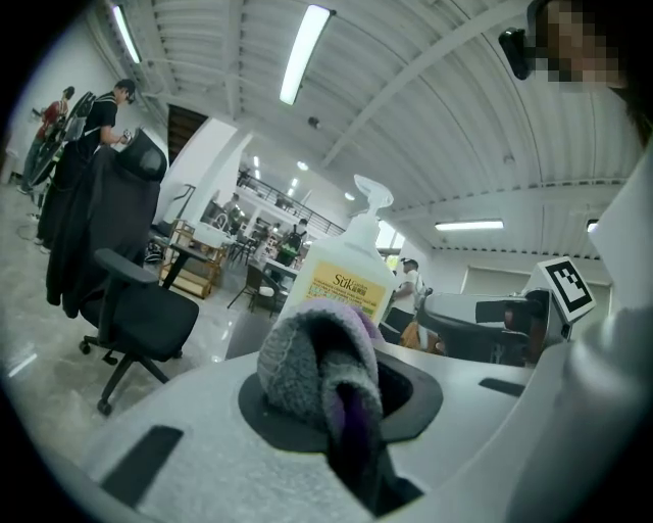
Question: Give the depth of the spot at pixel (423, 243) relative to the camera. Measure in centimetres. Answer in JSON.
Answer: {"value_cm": 405.7}

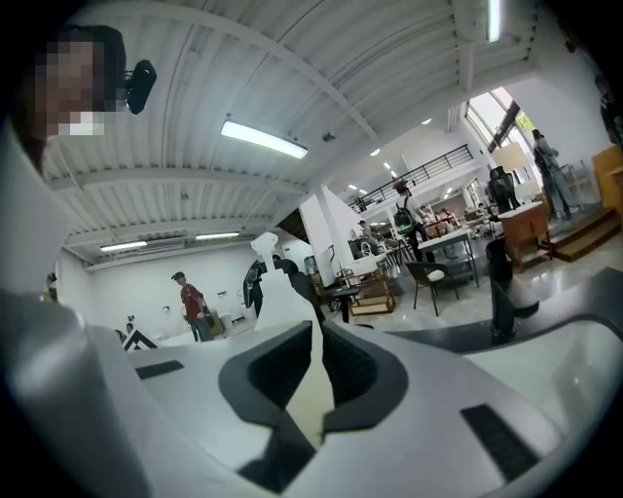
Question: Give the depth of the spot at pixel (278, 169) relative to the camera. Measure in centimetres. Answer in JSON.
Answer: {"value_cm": 263.3}

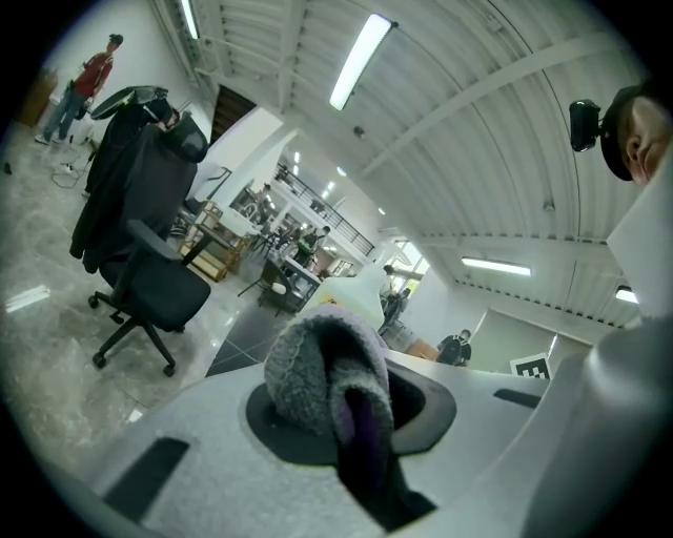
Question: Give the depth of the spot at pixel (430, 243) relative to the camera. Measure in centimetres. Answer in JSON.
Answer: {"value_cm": 311.4}

